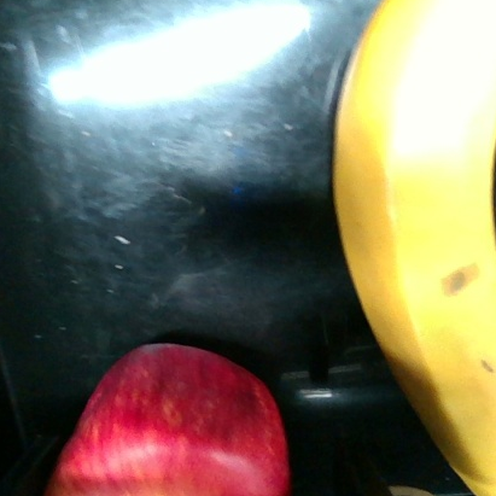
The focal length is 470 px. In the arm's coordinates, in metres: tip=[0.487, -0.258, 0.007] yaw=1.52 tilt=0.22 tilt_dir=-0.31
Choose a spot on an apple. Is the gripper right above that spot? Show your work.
Apple: at (169, 454)
Going straight down, the gripper lands at: (201, 446)
Offset right in the picture ≈ -0.002 m
Offset up in the picture ≈ 0.027 m
Picture right, in the arm's axes = (cos(yaw), sin(yaw)) = (cos(1.52), sin(1.52)) = (0.051, 0.999)
Picture up, in the arm's axes = (-sin(yaw), cos(yaw)) = (-0.999, 0.051)
Move = offset right × picture right + offset up × picture up = -0.002 × (0.051, 0.999) + 0.027 × (-0.999, 0.051) = (-0.027, -0.001) m
Target = tip + move = (0.487, -0.258) + (-0.027, -0.001) = (0.460, -0.259) m
Length of the move = √((-0.027)² + (-0.001)²) = 0.027 m
Lined up (within 0.02 m)? 0.027 ≥ 0.02, so no
